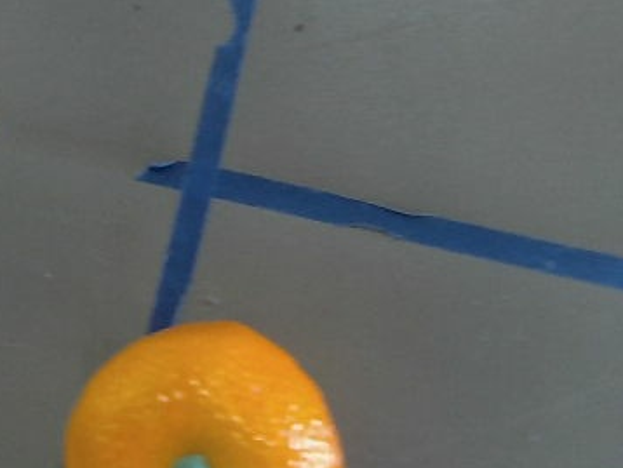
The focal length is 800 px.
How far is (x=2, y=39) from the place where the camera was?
257mm

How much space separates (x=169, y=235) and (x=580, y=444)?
5.57 inches

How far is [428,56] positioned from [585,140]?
0.057 meters

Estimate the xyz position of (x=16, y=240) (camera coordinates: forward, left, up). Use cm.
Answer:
(25.2, 9.4, -0.2)

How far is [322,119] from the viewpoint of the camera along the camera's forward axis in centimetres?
26.3

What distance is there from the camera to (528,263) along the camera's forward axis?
264 millimetres

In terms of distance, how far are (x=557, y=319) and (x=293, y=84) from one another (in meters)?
0.112

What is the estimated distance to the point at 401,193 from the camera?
26.2cm

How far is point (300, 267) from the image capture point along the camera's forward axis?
25.8 centimetres

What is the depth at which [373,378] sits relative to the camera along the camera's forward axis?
257 millimetres

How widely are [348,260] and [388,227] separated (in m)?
0.017

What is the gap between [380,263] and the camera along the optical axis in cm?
26.0

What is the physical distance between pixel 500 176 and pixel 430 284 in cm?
4.2

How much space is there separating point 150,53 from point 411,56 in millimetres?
87

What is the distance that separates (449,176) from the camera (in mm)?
264

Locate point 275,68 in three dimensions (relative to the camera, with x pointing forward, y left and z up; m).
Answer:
(0.263, 0.012, 0.055)

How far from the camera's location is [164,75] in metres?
0.260

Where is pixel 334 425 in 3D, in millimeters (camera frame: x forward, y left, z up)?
(255, -7, -58)
